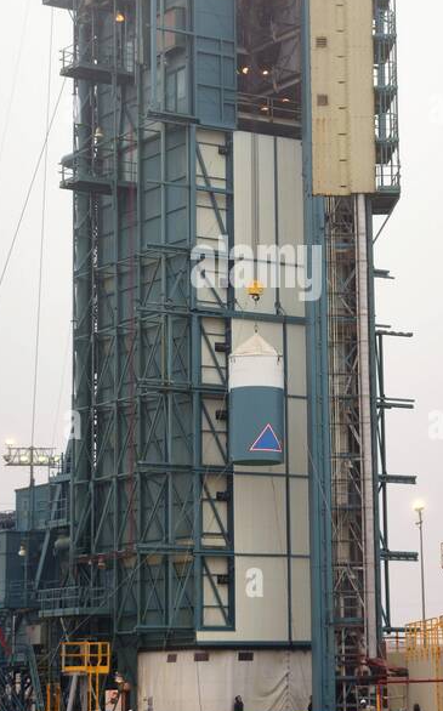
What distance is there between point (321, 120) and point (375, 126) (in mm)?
1988

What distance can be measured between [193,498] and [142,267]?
27.3 ft

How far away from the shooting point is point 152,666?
168 ft

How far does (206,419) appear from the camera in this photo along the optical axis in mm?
51664

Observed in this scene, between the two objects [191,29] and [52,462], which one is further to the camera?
[52,462]

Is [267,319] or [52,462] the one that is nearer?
[267,319]

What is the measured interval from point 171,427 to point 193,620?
6.18 meters

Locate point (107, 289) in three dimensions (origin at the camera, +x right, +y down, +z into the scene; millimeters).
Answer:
(-4004, -2325, 56002)

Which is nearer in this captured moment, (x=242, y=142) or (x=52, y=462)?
(x=242, y=142)

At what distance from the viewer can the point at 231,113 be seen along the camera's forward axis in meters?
53.6

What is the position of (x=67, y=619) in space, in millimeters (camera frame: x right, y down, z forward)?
(-5224, 8951, 54336)

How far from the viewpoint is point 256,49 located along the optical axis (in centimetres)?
5725

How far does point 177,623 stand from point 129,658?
107 inches

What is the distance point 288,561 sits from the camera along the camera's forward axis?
51.8 m

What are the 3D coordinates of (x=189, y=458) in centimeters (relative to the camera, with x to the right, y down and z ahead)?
(-101, 329, 5129)

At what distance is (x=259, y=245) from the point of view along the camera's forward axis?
5321 cm

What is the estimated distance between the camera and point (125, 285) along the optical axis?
181ft

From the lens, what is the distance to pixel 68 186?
5618 cm

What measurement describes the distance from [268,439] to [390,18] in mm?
15196

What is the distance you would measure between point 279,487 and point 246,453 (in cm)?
238

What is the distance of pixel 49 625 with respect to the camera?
186 ft
